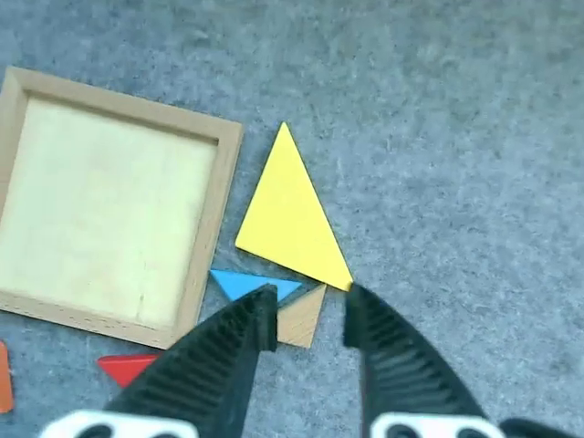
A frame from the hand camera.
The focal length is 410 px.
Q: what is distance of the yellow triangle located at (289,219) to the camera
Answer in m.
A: around 0.212 meters
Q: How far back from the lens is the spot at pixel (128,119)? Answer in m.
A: around 0.214 meters
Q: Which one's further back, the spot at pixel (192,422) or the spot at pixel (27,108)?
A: the spot at pixel (27,108)
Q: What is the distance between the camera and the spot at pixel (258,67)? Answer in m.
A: around 0.221 meters
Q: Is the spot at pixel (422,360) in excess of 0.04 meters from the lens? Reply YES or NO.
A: YES
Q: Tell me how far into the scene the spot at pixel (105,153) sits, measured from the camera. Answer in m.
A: around 0.215 meters
